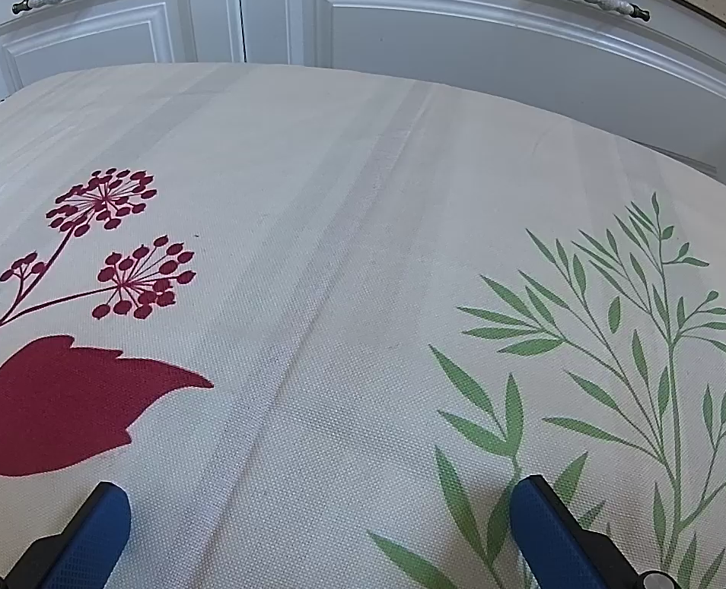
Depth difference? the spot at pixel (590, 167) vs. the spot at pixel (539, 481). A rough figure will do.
5 inches
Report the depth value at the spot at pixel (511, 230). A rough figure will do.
7 inches
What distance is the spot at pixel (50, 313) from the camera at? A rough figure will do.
6 inches
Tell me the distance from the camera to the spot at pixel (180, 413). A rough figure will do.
5 inches
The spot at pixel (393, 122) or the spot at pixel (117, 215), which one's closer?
the spot at pixel (117, 215)
